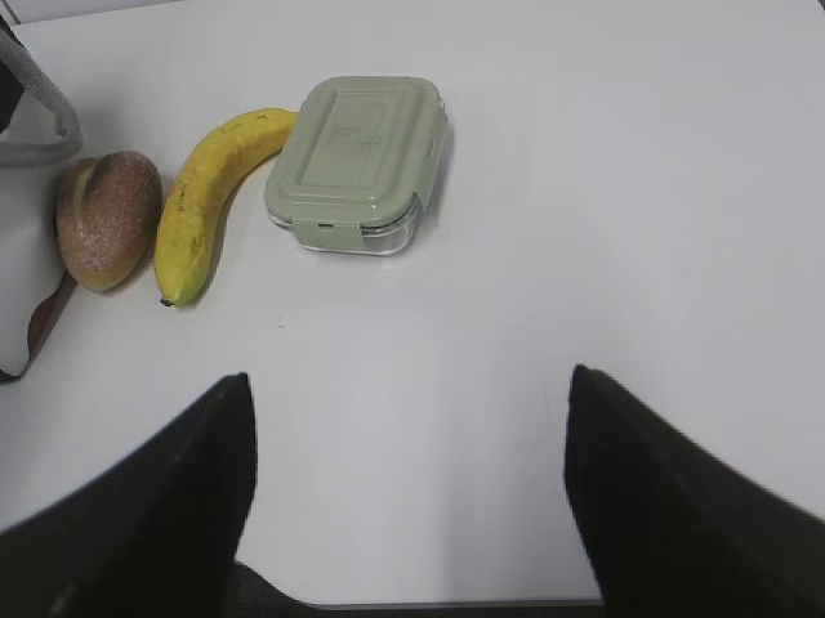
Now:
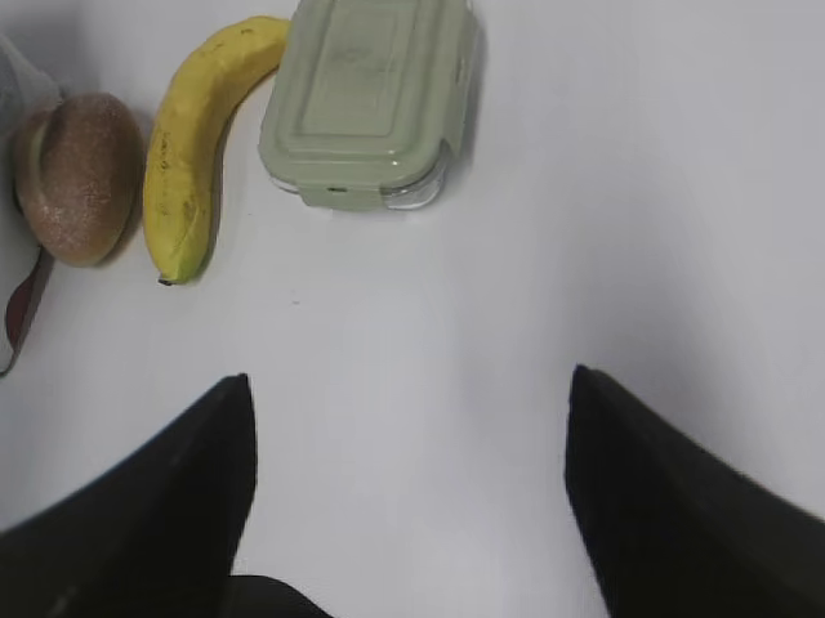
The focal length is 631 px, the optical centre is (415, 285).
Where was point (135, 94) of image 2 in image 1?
[161, 164]
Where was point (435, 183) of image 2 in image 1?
[406, 229]
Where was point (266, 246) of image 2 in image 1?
[259, 281]
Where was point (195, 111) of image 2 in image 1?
[213, 171]
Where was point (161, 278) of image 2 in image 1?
[163, 299]
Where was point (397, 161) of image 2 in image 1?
[376, 205]
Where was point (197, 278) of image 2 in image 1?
[194, 304]
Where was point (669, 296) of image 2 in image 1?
[591, 326]
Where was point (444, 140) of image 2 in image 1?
[415, 194]
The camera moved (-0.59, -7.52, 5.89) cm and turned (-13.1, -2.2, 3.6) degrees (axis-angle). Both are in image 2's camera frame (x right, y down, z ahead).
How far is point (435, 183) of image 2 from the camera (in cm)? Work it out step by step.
Match in image 1: (406, 229)
Lens distortion: small
Corrected for the turn = (406, 229) rotated by (13.1, 2.2, -3.6) degrees = (422, 78)
Shift in y = 78 − 183 = -105 px
Pixels from centre = 78 − 285 = -207 px
Depth = (focal length × move down − pixels from centre × move ahead) ÷ shift = (631 × (-7.52) − (-207) × 5.89) ÷ (-105) = (-4745.12 − (-1219.23)) ÷ (-105) = -3525.89 ÷ (-105) = 33.6 cm
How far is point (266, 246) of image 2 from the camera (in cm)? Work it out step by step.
Match in image 1: (259, 281)
Lens distortion: small
Corrected for the turn = (259, 281) rotated by (13.1, 2.2, -3.6) degrees = (276, 144)
Shift in y = 144 − 246 = -102 px
Pixels from centre = 144 − 285 = -141 px
Depth = (focal length × move down − pixels from centre × move ahead) ÷ shift = (631 × (-7.52) − (-141) × 5.89) ÷ (-102) = (-4745.12 − (-830.49)) ÷ (-102) = -3914.63 ÷ (-102) = 38.4 cm
